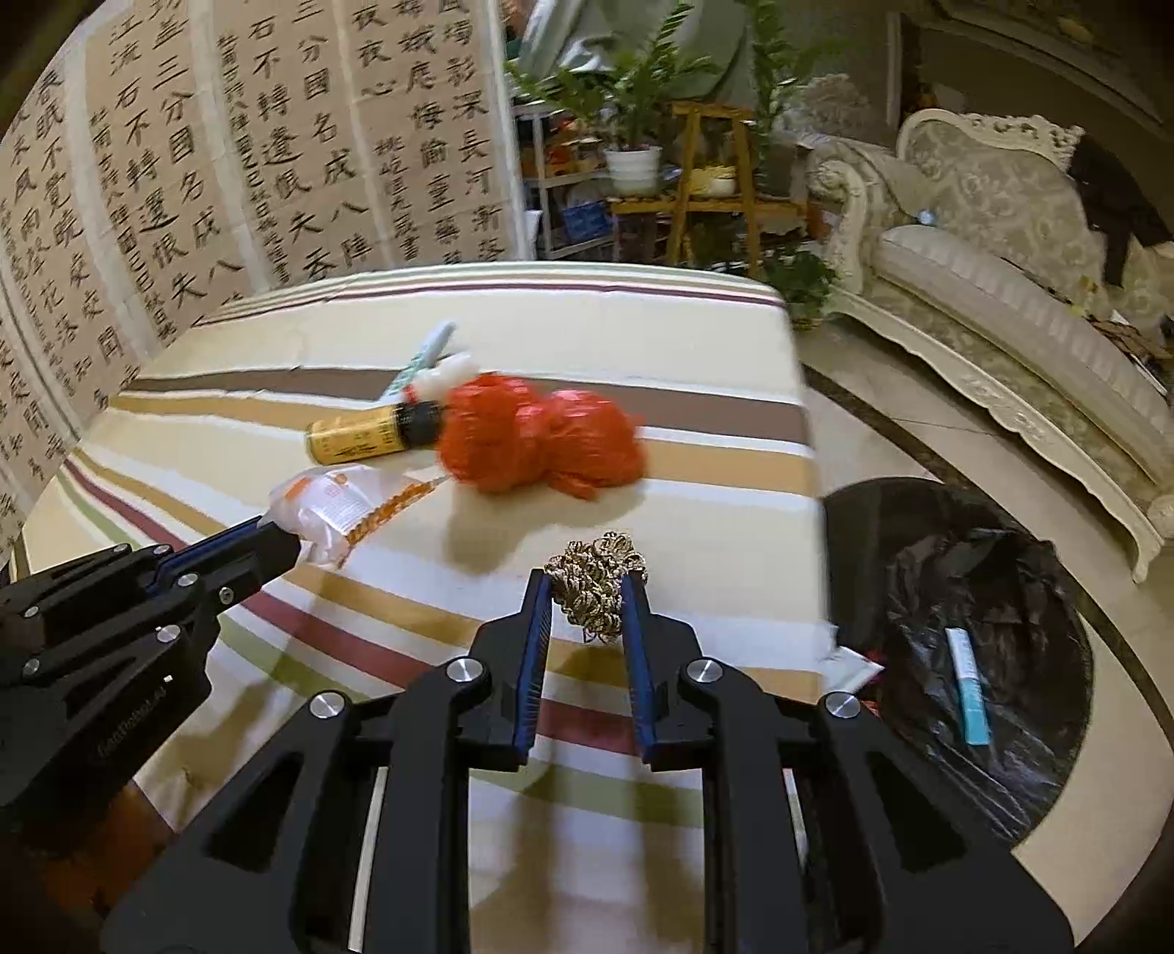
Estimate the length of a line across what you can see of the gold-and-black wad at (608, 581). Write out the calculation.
True size ~ 2.9 cm
Edge pixels: (563, 614), (642, 557)
Size in pixels = sqrt((642 - 563)**2 + (614 - 557)**2) = 97 px
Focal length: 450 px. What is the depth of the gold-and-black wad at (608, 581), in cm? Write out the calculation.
Depth = focal length * true size / size in pixels = 450 * 2.9 / 97 = 13.5 cm
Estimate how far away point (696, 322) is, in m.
0.284
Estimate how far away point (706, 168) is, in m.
0.992
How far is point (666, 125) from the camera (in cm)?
101.7
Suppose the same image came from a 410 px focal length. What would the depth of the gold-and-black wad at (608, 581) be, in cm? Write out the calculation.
Depth = focal length * true size / size in pixels = 410 * 2.9 / 97 = 12.3 cm
